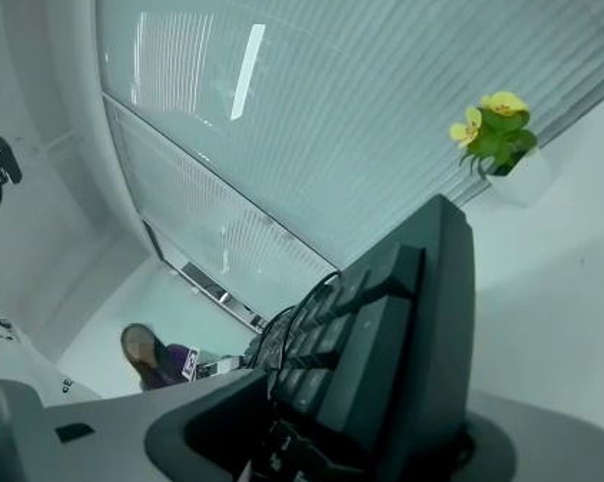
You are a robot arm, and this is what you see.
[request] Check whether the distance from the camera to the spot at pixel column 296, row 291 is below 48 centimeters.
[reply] No
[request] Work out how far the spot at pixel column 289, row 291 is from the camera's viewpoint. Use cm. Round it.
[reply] 102 centimeters, roughly.
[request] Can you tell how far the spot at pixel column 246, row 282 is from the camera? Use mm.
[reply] Somewhere near 1246 millimeters.
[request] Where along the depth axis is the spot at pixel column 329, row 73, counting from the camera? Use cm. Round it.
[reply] I'd say 37 centimeters.
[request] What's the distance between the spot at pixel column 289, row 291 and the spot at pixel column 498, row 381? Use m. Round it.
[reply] 0.94 meters
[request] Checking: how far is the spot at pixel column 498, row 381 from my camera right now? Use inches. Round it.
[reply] It's roughly 5 inches from the lens.
